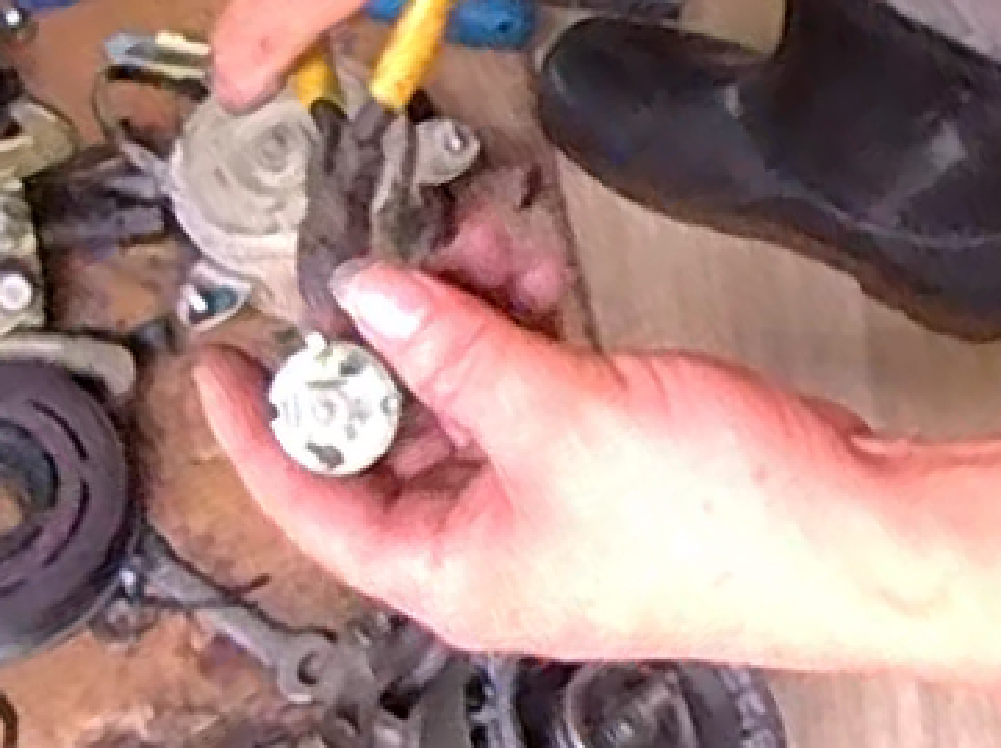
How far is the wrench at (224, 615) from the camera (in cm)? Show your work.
Edge pixels: (127, 560), (337, 688)
Actual size across the view ≈ 9.1 cm
Size in the image = √((337 − 127)² + (688 − 560)²) = 246 px
Focal length ≈ 1600 px
Distance = focal length × actual size ÷ size in the image = 1600 × 9.1 ÷ 246 = 59.2 cm
